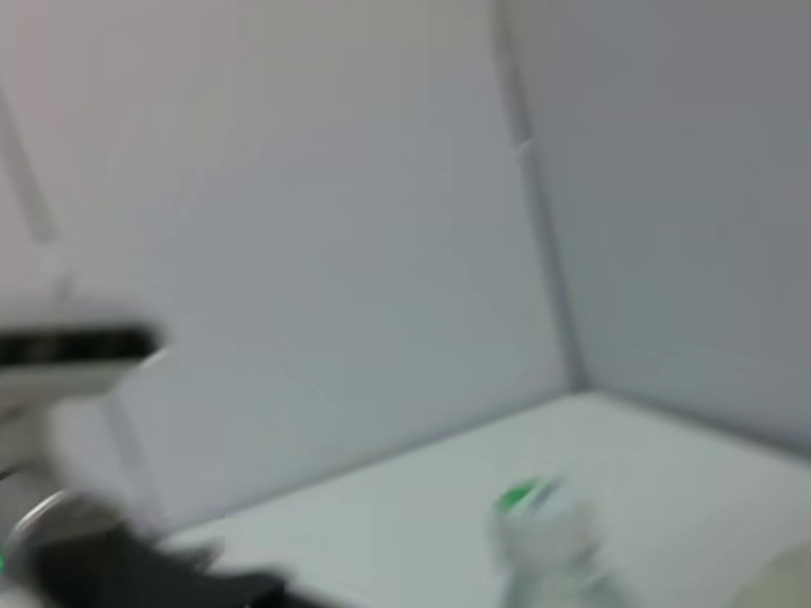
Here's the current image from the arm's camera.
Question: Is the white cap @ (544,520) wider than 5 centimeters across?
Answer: no

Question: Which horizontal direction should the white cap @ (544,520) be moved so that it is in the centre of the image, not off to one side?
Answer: left

